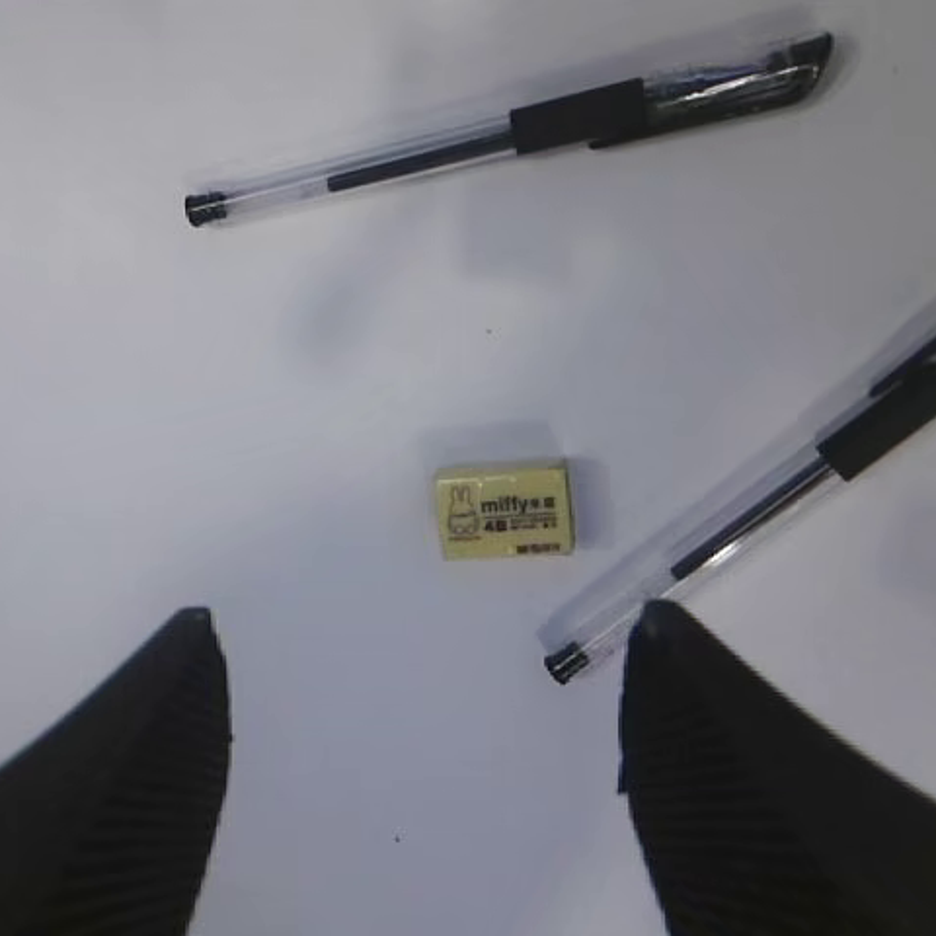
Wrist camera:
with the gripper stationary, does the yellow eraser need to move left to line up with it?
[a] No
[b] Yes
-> [b] Yes
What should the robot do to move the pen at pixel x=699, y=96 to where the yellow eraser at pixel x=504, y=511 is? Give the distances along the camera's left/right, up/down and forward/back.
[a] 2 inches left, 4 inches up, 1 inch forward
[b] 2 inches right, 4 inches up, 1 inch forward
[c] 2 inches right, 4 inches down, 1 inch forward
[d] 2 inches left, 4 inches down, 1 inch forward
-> [d] 2 inches left, 4 inches down, 1 inch forward
